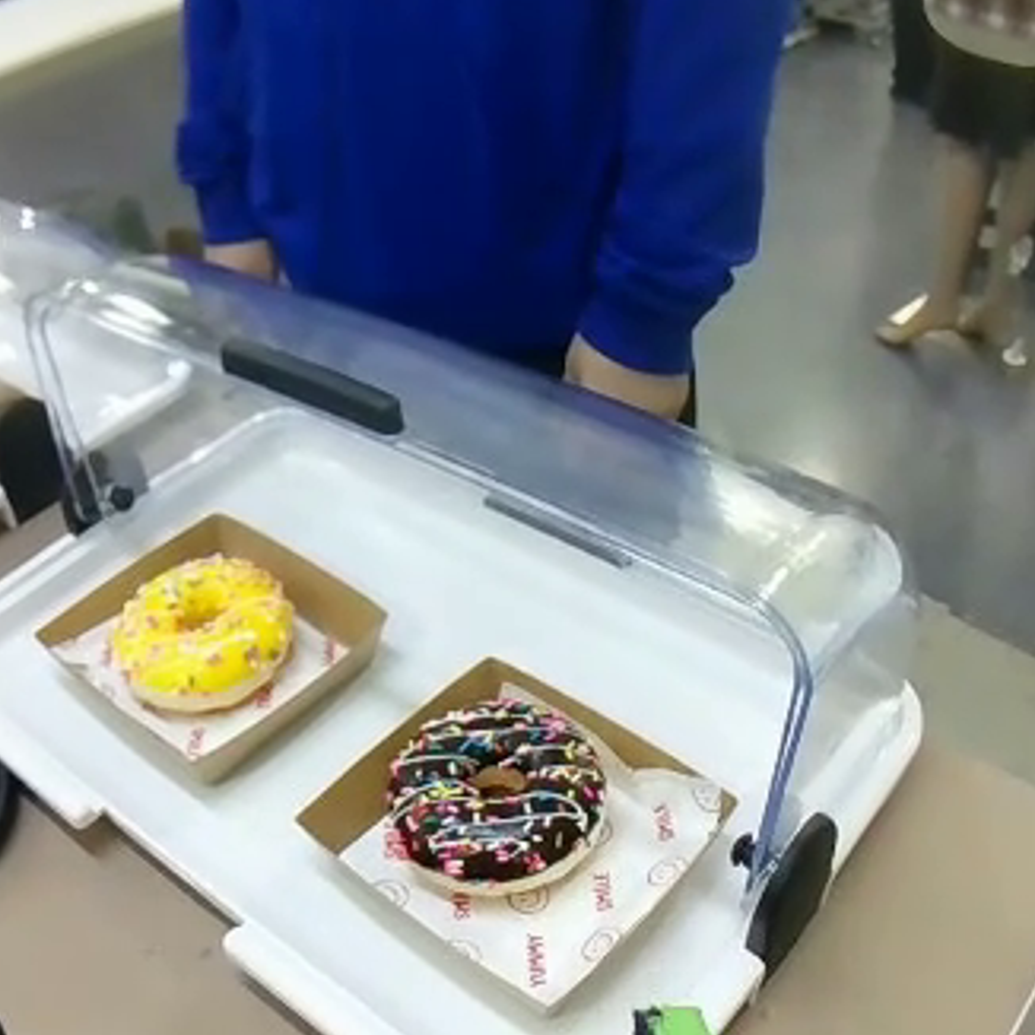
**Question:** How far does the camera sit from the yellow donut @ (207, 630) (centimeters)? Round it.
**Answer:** Close to 57 centimeters.

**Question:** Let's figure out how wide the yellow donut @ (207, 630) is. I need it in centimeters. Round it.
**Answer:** That'd be about 9 centimeters.

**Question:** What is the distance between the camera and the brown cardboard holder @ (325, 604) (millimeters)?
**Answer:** The brown cardboard holder @ (325, 604) sits about 594 millimeters away.

